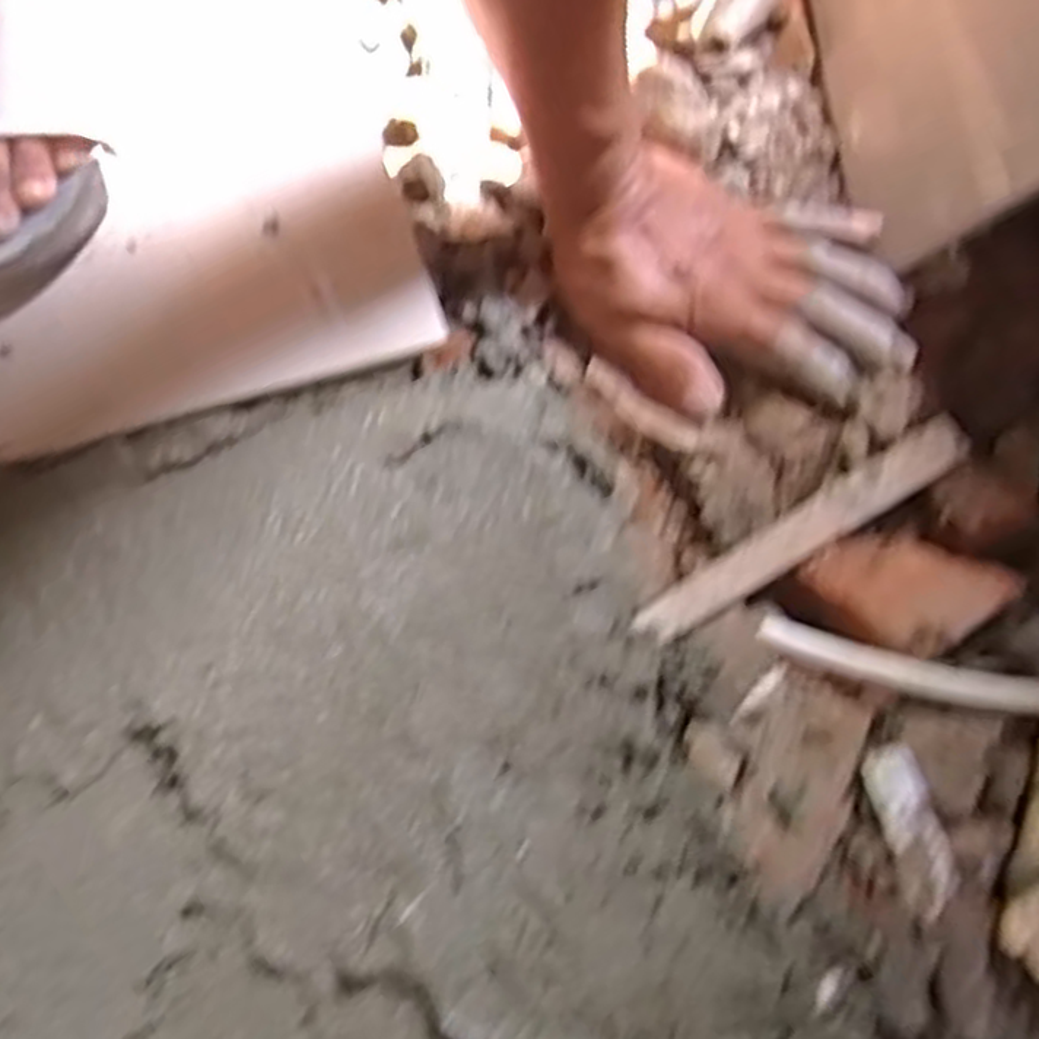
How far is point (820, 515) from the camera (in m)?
0.397
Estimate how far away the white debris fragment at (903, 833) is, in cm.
36.4
